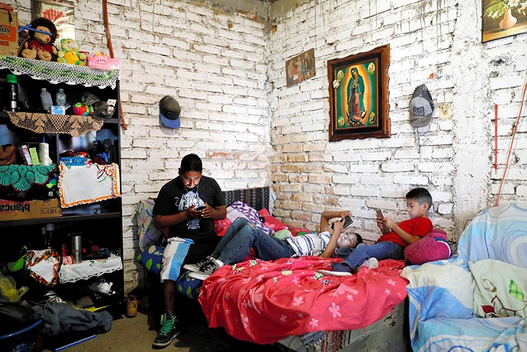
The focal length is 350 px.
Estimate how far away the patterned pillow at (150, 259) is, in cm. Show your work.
Opposite edges: (154, 244), (154, 274)
True size ≈ 26.7 cm
Size in pixels = 274 − 244 = 30 px
Depth = focal length × true size ÷ size in pixels = 350 × 26.7 ÷ 30 = 311.5 cm
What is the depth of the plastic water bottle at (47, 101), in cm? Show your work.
Opposite edges: (43, 87), (49, 112)
True size ≈ 20.2 cm
Size in pixels = √((49 − 43)² + (112 − 87)²) = 26 px
Depth = focal length × true size ÷ size in pixels = 350 × 20.2 ÷ 26 = 271.9 cm
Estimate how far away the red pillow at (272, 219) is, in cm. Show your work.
Opposite edges: (258, 210), (282, 229)
True size ≈ 34.2 cm
Size in pixels = √((282 − 258)² + (229 − 210)²) = 31 px
Depth = focal length × true size ÷ size in pixels = 350 × 34.2 ÷ 31 = 386.1 cm
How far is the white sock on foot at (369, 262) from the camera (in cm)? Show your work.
Opposite edges: (361, 266), (377, 260)
True size ≈ 12.6 cm
Size in pixels = √((377 − 361)² + (266 − 260)²) = 17 px
Depth = focal length × true size ÷ size in pixels = 350 × 12.6 ÷ 17 = 259.4 cm
